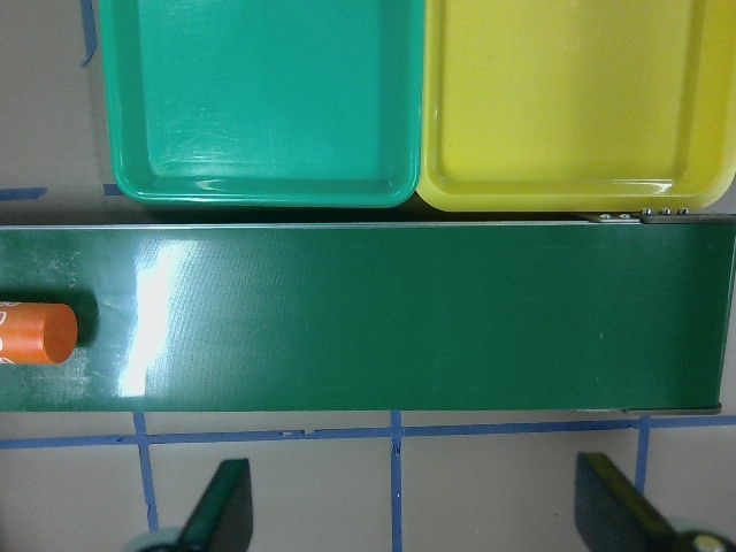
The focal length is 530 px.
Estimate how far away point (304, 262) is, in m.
0.410
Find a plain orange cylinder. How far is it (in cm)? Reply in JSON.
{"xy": [39, 332], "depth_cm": 38.7}
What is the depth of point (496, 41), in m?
0.437
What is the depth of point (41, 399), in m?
0.436
